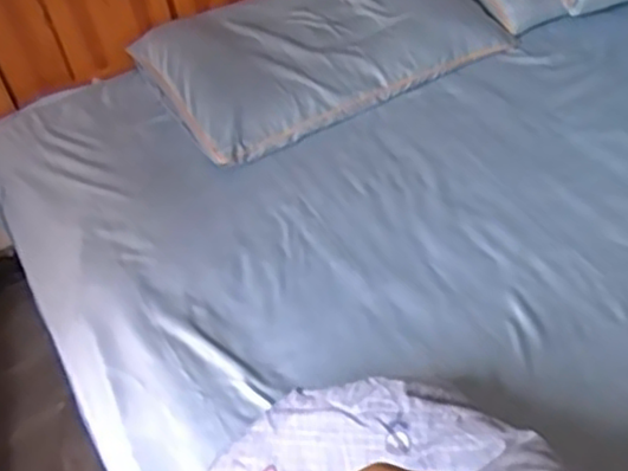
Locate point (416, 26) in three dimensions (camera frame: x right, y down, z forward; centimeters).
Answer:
(19.4, -39.3, 144.4)

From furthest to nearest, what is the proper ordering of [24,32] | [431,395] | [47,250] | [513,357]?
[24,32] → [47,250] → [513,357] → [431,395]

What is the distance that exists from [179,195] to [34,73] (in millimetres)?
387

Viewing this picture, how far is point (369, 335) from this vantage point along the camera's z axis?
3.537 ft

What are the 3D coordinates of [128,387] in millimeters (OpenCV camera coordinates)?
(-248, 203, 1060)

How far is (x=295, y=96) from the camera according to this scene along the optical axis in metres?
1.341

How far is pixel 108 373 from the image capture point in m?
1.085

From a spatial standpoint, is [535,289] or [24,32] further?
[24,32]

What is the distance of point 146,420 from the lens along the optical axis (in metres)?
1.035

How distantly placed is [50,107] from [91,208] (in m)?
0.263

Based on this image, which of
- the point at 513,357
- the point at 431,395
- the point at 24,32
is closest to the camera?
the point at 431,395

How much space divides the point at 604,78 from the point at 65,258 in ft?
3.299

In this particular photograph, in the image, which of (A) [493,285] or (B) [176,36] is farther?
(B) [176,36]

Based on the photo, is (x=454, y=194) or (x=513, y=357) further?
(x=454, y=194)

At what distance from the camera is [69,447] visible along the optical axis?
1.523 meters

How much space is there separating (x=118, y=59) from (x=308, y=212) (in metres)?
0.515

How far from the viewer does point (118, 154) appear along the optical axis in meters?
1.360

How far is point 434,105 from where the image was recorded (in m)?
1.368

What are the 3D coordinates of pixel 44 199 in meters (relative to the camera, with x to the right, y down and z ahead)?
(-0.440, -0.060, 1.287)

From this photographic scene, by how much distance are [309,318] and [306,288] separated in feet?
0.188

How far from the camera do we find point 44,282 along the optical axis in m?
1.161

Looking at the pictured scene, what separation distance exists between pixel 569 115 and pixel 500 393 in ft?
1.856

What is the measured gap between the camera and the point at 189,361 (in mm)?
1061
